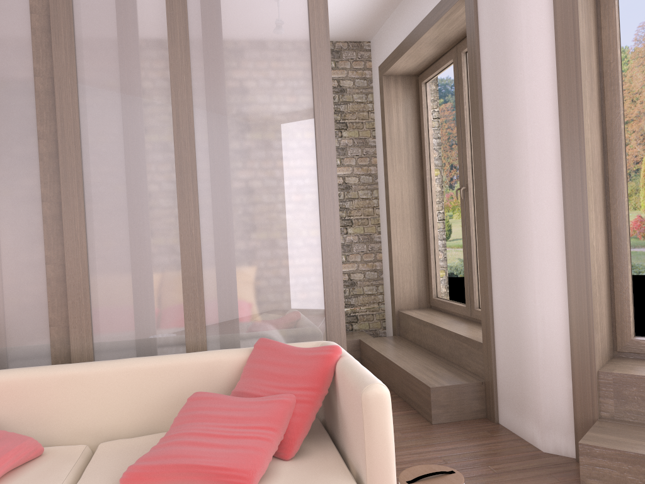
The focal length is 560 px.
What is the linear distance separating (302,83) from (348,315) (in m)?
3.36

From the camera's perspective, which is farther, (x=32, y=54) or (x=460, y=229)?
(x=460, y=229)

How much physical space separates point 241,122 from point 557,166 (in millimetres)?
1665

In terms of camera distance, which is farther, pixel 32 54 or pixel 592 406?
pixel 592 406

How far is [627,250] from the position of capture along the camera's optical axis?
3069mm

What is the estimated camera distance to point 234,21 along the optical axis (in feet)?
9.07

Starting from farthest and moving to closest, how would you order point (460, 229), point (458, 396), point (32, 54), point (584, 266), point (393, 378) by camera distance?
1. point (460, 229)
2. point (393, 378)
3. point (458, 396)
4. point (584, 266)
5. point (32, 54)

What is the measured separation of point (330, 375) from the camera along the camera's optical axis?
2.22 meters

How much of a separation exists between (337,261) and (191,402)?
1018mm

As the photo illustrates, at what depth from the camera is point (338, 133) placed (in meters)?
5.76

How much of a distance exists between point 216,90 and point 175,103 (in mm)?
211

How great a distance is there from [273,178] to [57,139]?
3.45 ft

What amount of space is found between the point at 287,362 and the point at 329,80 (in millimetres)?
1429

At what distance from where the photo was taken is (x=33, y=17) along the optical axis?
8.76 ft

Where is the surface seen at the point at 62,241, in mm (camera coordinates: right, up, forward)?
(-1254, 2, 2696)

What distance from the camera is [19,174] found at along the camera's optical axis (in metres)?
2.67

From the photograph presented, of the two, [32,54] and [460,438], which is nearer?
[32,54]

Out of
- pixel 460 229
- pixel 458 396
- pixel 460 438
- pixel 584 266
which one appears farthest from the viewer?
pixel 460 229

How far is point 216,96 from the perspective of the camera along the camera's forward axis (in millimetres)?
2752

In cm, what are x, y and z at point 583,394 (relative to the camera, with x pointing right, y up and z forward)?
(135, -79, 289)

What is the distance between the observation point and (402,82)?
5429 mm

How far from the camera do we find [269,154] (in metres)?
2.80

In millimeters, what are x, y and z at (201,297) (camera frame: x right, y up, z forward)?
(-592, -272, 2726)
